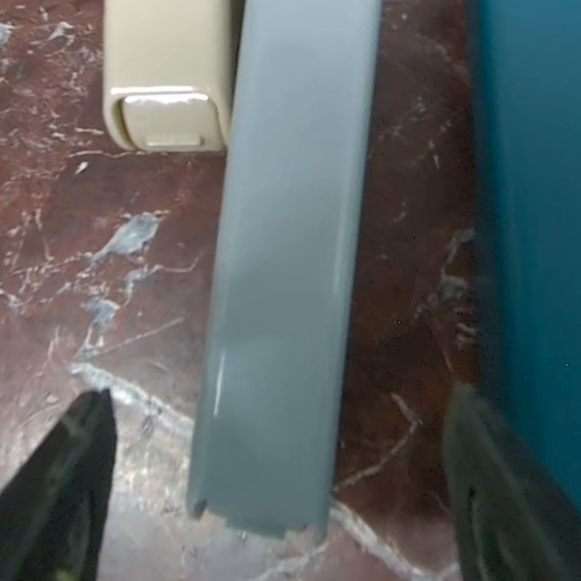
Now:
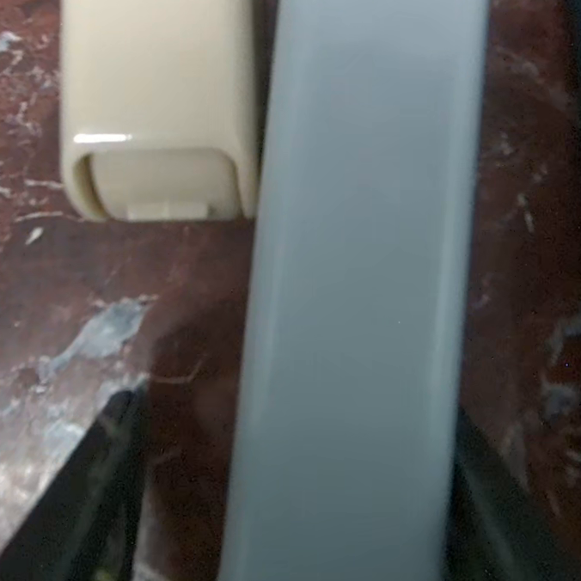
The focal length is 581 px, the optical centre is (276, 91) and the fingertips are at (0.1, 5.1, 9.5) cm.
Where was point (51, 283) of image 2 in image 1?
[93, 200]
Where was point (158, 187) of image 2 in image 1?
[168, 123]
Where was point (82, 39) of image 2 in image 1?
[117, 23]
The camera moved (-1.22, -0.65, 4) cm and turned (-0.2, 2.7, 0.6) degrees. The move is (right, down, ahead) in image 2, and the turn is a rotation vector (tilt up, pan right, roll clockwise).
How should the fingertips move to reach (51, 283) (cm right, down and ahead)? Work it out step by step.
Same point in image 1: (93, 200)
Lens distortion: small
With the camera's turn undone = (93, 200) rotated by (0.2, -2.7, -0.6) degrees = (64, 202)
Shift in y = 202 - 283 = -81 px
Pixels from centre = 202 - 91 = 111 px
Depth = (focal length · move down - pixels from centre · move ahead) / shift = (581 · (-0.65) - 111 · 4) / (-81) = (-377.65 - 444) / (-81) = -821.65 / (-81) = 10.1 cm
Right of the camera ≈ -3.9 cm
Down from the camera ≈ 3.1 cm
Offset = (right, down, depth) - fingertips = (-3.9, 3.1, 10.1) - (0.1, 5.1, 9.5) = (-4.0, -2.0, 0.6) cm
Between the fingers? maybe
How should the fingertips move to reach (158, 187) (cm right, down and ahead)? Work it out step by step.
Same point in image 1: (168, 123)
Lens distortion: small
With the camera's turn undone = (168, 123) rotated by (0.2, -2.7, -0.6) degrees = (140, 123)
Shift in y = 123 - 187 = -64 px
Pixels from centre = 123 - 91 = 32 px
Depth = (focal length · move down - pixels from centre · move ahead) / shift = (581 · (-0.65) - 32 · 4) / (-64) = (-377.65 - 128) / (-64) = -505.65 / (-64) = 7.9 cm
Right of the camera = (x - centre x) · depth / focal length = (158 - 276) · 7.9 / 581 = -1.6 cm
Down from the camera = (y - centre y) · depth / focal length = (187 - 91) · 7.9 / 581 = 1.3 cm
Offset = (right, down, depth) - fingertips = (-1.6, 1.3, 7.9) - (0.1, 5.1, 9.5) = (-1.7, -3.8, -1.6) cm
Between the fingers? no
